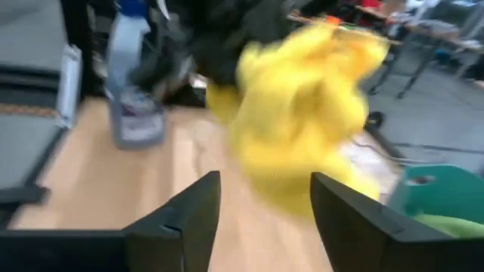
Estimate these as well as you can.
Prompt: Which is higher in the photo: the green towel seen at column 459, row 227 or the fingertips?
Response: the fingertips

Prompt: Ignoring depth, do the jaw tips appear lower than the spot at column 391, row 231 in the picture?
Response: no

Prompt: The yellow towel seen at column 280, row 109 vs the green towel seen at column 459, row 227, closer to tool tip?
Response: the yellow towel

